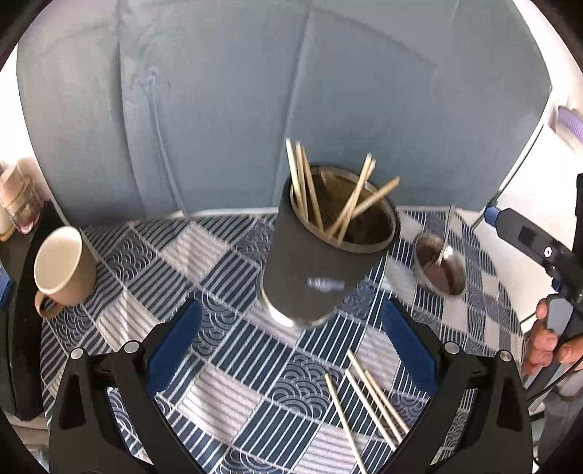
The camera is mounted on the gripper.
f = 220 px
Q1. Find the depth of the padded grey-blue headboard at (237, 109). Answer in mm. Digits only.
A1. 218

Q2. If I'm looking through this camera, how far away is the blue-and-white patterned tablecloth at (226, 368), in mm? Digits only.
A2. 217

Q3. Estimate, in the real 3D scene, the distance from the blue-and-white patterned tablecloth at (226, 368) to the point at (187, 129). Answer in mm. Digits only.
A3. 281

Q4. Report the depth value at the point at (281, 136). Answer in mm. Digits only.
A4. 262

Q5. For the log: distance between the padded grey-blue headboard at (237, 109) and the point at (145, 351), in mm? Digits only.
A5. 243

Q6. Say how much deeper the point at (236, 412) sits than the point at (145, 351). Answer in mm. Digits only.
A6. 124

